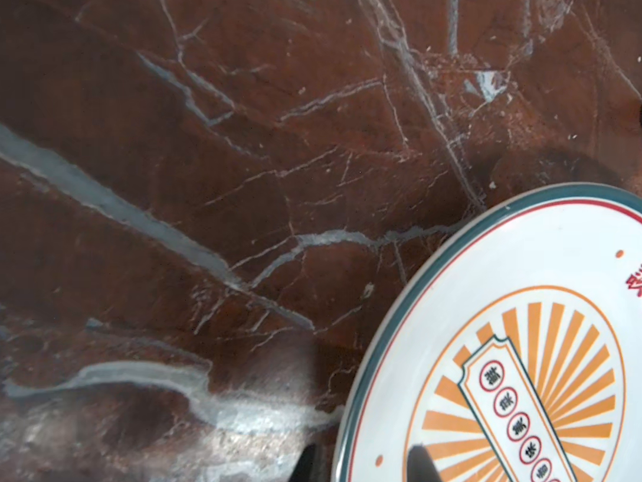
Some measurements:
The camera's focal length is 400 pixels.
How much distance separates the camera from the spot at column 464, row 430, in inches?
The depth is 5.5 inches.
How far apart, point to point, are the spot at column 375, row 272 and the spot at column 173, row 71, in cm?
I'd say 7.8 centimetres.
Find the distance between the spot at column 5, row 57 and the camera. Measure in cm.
I'd estimate 10.0 centimetres.
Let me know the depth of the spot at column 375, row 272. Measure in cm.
Estimated at 13.0 centimetres.
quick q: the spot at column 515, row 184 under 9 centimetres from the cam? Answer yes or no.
No.
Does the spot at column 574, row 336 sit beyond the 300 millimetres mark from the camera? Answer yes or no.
No.
